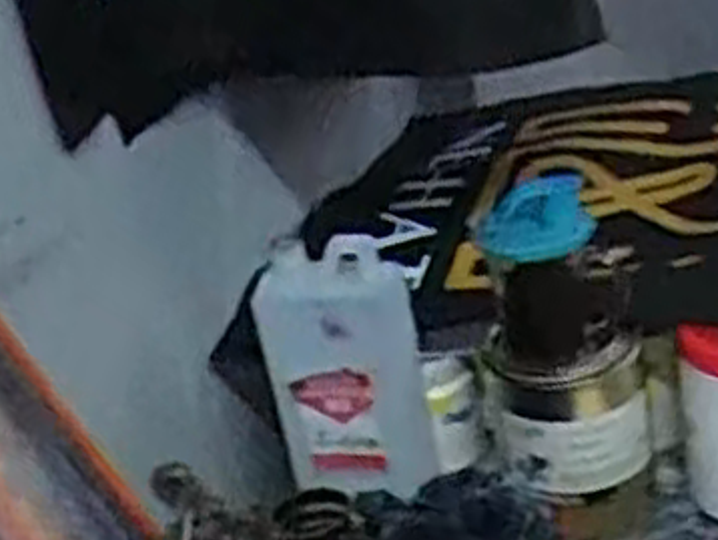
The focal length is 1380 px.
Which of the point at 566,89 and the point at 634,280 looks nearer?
the point at 634,280

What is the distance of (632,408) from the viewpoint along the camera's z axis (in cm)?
92.3

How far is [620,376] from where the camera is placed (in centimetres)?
90.4

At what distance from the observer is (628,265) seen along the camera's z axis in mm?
1009

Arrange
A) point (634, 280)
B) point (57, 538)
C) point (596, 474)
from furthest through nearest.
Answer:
1. point (634, 280)
2. point (596, 474)
3. point (57, 538)

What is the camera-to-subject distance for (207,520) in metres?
0.830

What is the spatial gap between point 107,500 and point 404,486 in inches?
9.24

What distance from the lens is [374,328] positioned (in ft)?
3.171

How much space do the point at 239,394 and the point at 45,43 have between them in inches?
12.76

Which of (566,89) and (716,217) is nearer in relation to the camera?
(716,217)

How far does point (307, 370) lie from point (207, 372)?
0.154 m

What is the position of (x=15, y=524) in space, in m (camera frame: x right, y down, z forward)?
(-0.195, 0.146, 0.814)

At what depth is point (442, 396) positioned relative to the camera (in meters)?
1.041

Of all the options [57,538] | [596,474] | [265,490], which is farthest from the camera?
[265,490]

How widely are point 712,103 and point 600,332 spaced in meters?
0.353

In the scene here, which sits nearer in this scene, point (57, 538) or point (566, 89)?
point (57, 538)

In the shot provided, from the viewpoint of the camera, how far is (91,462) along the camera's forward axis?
86.3cm

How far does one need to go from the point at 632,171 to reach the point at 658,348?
22.7 centimetres

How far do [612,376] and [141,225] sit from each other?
37.3cm

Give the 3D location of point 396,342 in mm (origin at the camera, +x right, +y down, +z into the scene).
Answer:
(27, 52, 985)

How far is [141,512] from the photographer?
882 millimetres

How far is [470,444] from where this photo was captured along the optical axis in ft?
3.480

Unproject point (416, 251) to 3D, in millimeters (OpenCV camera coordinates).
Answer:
(44, -14, 1071)
